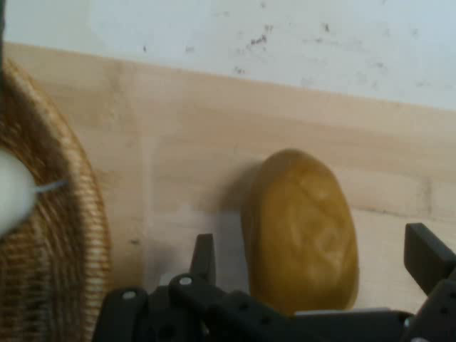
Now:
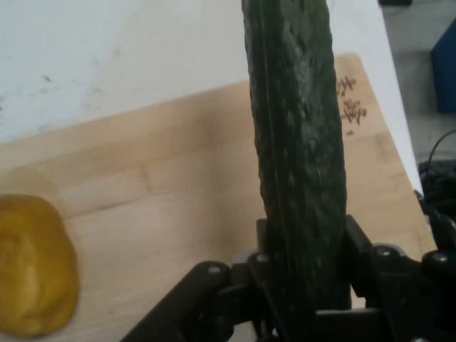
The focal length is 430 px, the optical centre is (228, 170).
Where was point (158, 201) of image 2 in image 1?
[436, 229]
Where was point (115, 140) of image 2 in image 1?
[401, 133]
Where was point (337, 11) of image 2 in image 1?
out of view
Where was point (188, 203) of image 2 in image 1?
out of view
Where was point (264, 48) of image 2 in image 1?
out of view
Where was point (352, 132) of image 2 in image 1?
out of view
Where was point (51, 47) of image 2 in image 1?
out of view
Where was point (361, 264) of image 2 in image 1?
on the gripper
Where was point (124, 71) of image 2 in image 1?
[418, 55]
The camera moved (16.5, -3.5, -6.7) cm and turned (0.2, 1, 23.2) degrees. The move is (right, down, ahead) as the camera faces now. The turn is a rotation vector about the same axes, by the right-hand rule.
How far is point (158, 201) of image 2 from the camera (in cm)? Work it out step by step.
Match in image 1: (436, 229)
Lens distortion: small
With the camera's turn undone = (436, 229) rotated by (-0.2, -1, -23.2) degrees = (434, 145)
Shift in x = 434 - 158 = 276 px
Pixels from centre = 434 - 228 = 206 px
Depth = (focal length × move right - pixels from centre × move ahead) / shift = (430 × 16.5 - 206 × (-6.7)) / 276 = (7095 - (-1380.2)) / 276 = 8475.2 / 276 = 30.7 cm
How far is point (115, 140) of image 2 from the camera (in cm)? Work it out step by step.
Match in image 1: (401, 133)
Lens distortion: small
With the camera's turn undone = (401, 133) rotated by (-0.2, -1, -23.2) degrees = (364, 71)
Shift in x = 364 - 115 = 249 px
Pixels from centre = 364 - 228 = 136 px
Depth = (focal length × move right - pixels from centre × move ahead) / shift = (430 × 16.5 - 136 × (-6.7)) / 249 = (7095 - (-911.2)) / 249 = 8006.2 / 249 = 32.2 cm
